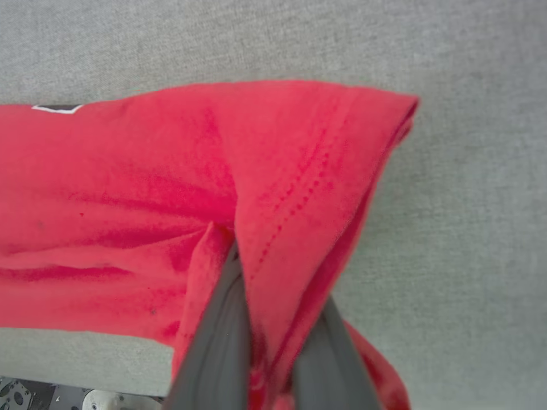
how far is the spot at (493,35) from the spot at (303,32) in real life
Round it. 0.08 metres
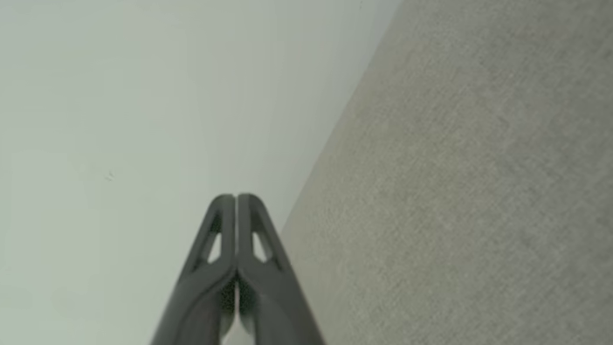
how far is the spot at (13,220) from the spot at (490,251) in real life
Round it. 0.79 metres
